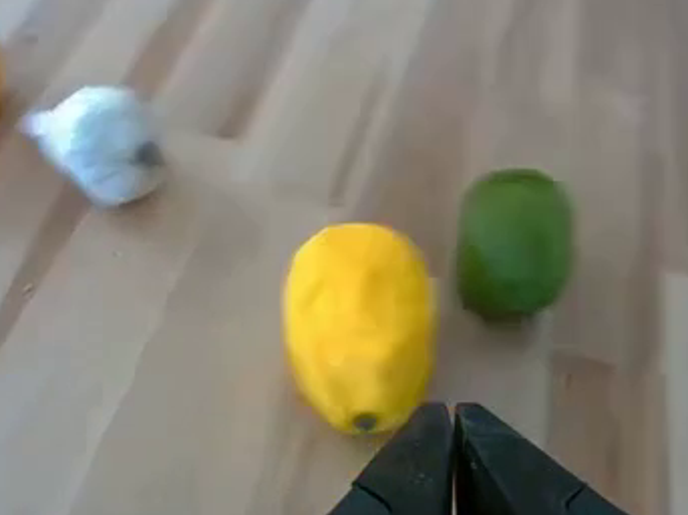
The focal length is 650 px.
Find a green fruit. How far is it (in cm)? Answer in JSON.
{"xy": [516, 248], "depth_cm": 21.2}
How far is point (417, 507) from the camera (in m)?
0.068
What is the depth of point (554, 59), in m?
0.325
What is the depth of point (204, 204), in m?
0.250
